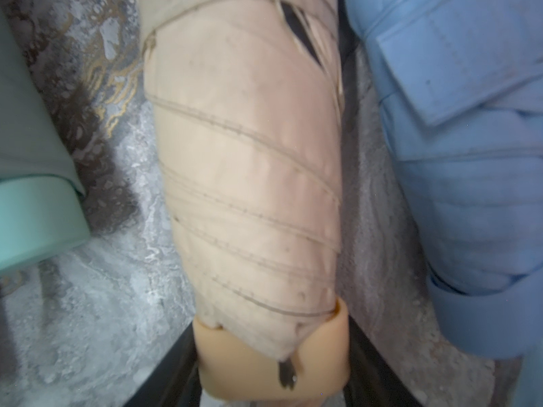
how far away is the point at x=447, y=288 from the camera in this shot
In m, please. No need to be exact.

Around 0.09 metres.

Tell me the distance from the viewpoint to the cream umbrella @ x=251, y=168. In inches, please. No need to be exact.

It's 2 inches away.

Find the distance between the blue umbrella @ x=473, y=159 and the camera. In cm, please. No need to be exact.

Looks like 7 centimetres.

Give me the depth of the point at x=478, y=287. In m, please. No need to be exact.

Depth: 0.08 metres.

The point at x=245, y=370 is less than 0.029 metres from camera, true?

no

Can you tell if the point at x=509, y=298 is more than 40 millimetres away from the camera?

yes

